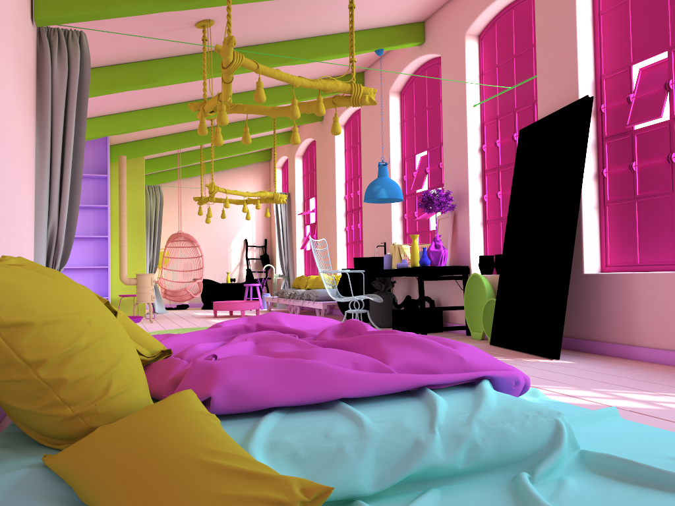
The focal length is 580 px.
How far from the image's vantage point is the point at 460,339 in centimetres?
642

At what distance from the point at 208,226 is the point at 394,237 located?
7.40 metres

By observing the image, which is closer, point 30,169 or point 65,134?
point 30,169

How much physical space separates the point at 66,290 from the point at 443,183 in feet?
21.3

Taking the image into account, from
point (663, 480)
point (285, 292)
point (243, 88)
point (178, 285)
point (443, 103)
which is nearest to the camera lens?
point (663, 480)

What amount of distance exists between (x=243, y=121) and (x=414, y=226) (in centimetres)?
436

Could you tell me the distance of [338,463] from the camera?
1.81m

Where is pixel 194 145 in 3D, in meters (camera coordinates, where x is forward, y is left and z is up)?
(10.73, 2.63, 2.10)

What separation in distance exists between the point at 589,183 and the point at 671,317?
1.45m

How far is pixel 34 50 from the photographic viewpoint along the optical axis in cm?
452

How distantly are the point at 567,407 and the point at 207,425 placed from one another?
2.18 meters

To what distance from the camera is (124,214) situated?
978 centimetres

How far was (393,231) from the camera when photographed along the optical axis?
8.82m

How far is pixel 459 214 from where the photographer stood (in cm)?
709

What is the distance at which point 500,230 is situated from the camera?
6.69m

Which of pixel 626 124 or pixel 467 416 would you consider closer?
pixel 467 416

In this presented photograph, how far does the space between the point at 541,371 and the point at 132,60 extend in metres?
5.28

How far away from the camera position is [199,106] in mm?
5915

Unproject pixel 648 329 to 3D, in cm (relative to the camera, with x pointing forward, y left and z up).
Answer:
(460, -245, -55)

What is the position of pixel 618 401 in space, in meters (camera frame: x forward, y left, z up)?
(3.21, -1.54, -0.78)

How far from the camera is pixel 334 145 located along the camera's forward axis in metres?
11.1

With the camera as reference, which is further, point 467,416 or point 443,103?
point 443,103

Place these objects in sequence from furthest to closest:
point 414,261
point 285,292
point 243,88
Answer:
point 285,292 → point 243,88 → point 414,261
